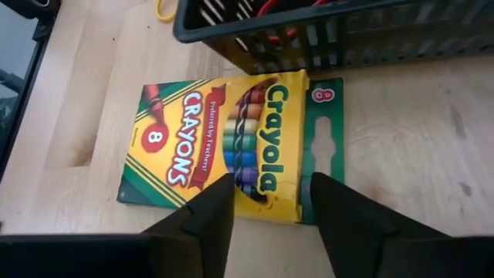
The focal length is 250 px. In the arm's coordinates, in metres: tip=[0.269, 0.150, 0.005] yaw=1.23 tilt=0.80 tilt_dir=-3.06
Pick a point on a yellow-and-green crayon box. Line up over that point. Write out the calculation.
Yellow-and-green crayon box: at (231, 147)
Where the gripper would land: (272, 182)
Offset right in the picture: about -0.017 m
Offset up in the picture: about 0.016 m
Picture right, in the arm's axes = (cos(yaw), sin(yaw)) = (cos(1.23), sin(1.23)) = (0.334, 0.942)
Picture up, in the arm's axes = (-sin(yaw), cos(yaw)) = (-0.942, 0.334)
Move = offset right * picture right + offset up * picture up = -0.017 * (0.334, 0.942) + 0.016 * (-0.942, 0.334) = (-0.021, -0.011) m
New position = tip + move = (0.269, 0.150) + (-0.021, -0.011) = (0.248, 0.139) m
Distance to move = sqrt((-0.021)^2 + (-0.011)^2) = 0.024 m
Already lined up (within 0.02 m)? 0.024 >= 0.02, so no
